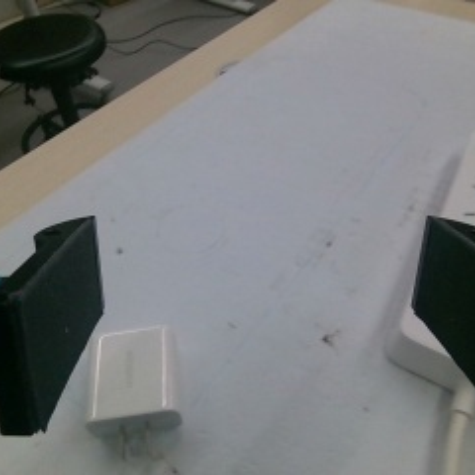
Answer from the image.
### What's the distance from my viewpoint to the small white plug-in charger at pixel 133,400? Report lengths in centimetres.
Approx. 21.0 cm

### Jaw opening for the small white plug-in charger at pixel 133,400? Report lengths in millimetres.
Approx. 42 mm

